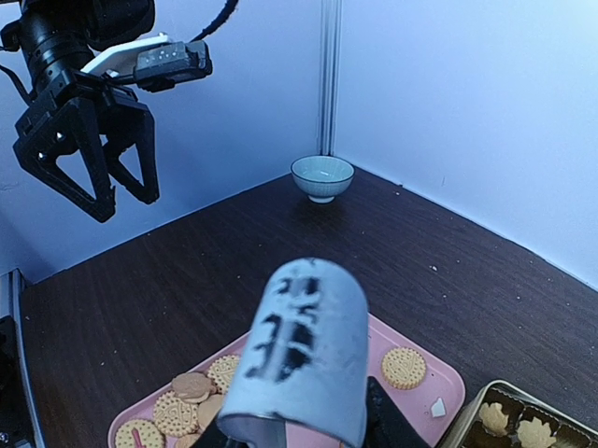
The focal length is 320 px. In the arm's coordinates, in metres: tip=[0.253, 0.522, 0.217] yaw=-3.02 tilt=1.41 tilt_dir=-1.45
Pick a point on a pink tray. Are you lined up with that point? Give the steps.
Pink tray: at (443, 383)
Going straight down, the gripper lands: below the picture
Error right in the picture ≈ 0.143 m
Error up in the picture ≈ 0.096 m
Picture right, in the arm's axes = (cos(yaw), sin(yaw)) = (cos(-3.02), sin(-3.02)) = (-0.993, -0.121)
Picture up, in the arm's axes = (-sin(yaw), cos(yaw)) = (0.121, -0.993)
Move = error right × picture right + error up × picture up = 0.143 × (-0.993, -0.121) + 0.096 × (0.121, -0.993) = (-0.130, -0.113) m
New position = tip + move = (0.253, 0.522) + (-0.130, -0.113) = (0.123, 0.409) m
Length of the move = √((-0.130)² + (-0.113)²) = 0.172 m
Lined up (within 0.02 m)? 0.172 ≥ 0.02, so no
